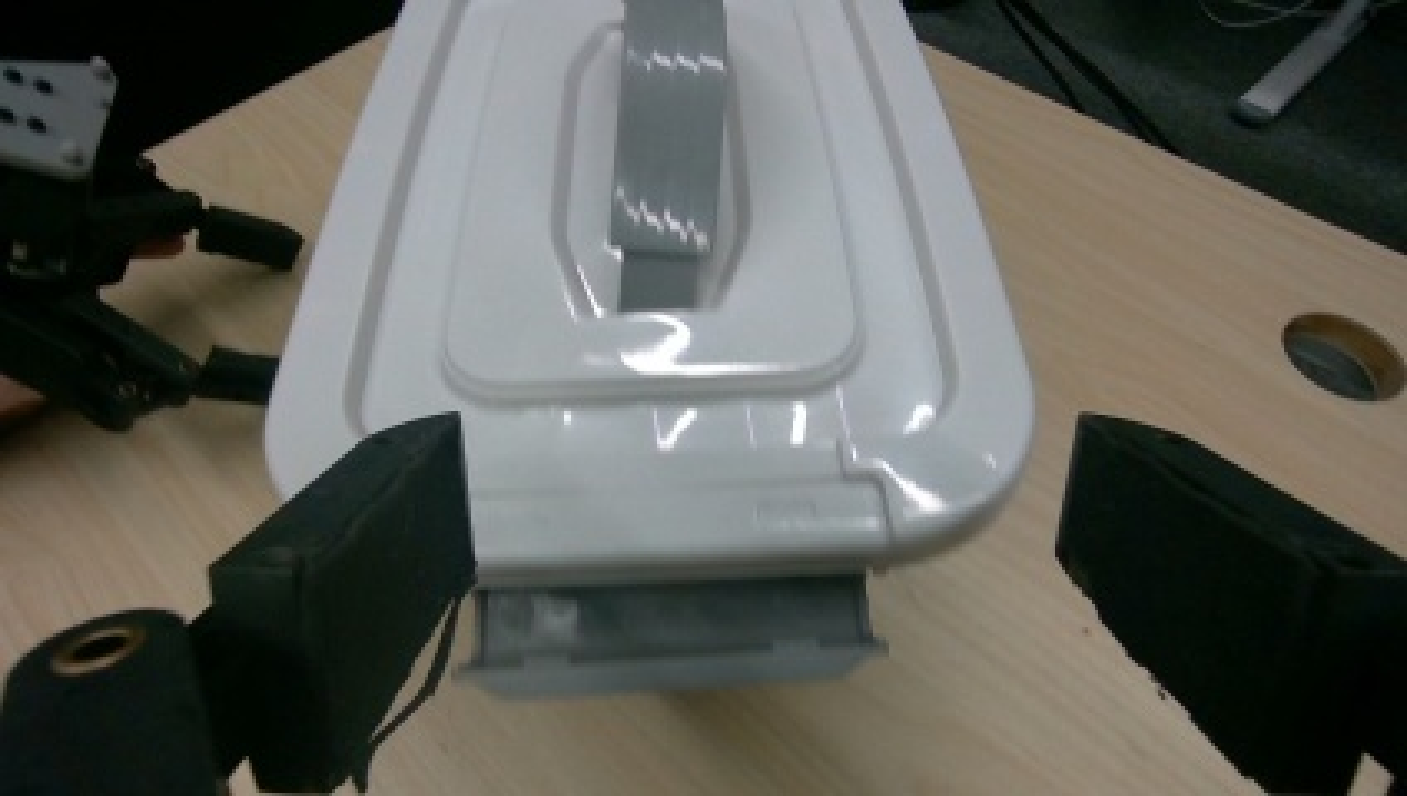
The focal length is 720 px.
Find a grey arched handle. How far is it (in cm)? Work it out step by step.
Location: (658, 223)
Edge pixels: (614, 151), (717, 159)
Apparent size = sqrt((717 - 614)^2 + (159 - 151)^2) = 103 px
True size ≈ 2.4 cm
Depth = focal length * true size / apparent size = 720 * 2.4 / 103 = 16.8 cm
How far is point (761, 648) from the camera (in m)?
0.160
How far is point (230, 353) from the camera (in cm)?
27.9
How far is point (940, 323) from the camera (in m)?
0.168
